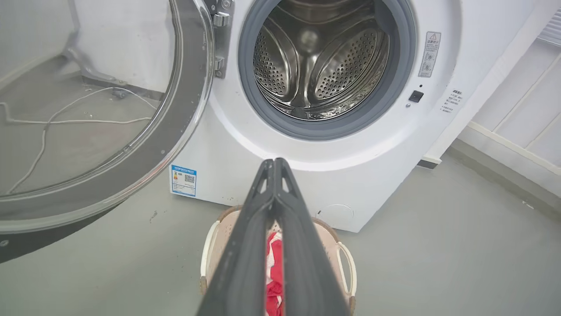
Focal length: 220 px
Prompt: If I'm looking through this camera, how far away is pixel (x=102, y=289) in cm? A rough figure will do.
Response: 44

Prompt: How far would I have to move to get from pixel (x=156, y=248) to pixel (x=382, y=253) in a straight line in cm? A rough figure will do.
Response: 68

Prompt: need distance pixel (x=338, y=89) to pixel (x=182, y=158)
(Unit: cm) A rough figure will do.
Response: 59

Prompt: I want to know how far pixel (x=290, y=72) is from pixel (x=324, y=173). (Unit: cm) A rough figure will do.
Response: 43

